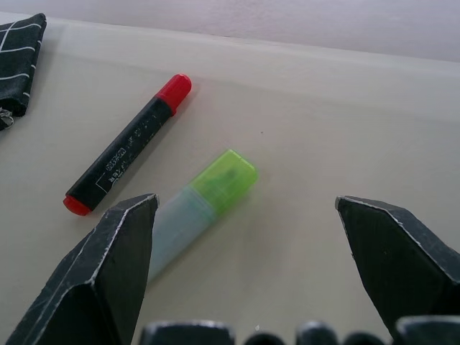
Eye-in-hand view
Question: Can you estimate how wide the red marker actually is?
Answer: 0.017m

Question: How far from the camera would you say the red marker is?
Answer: 0.174m

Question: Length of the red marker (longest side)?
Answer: 0.121m

